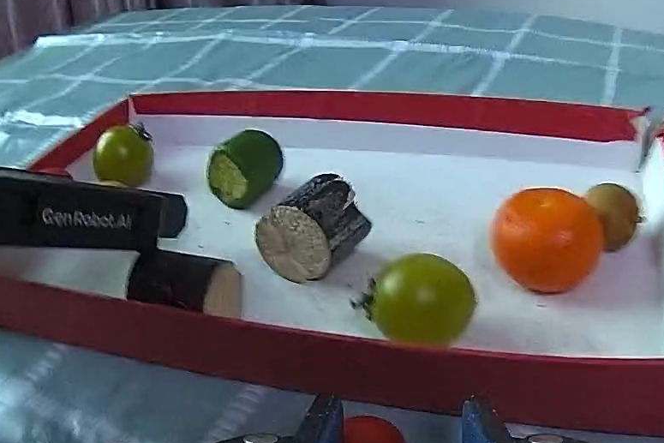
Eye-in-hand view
Is it true that the dull brown round fruit at (616, 206) is anywhere but the left half of the image?
Yes
For someone facing the lens head-on, which arm, right or left, could reach the smooth orange at (545, 232) without crossing their body?
Left
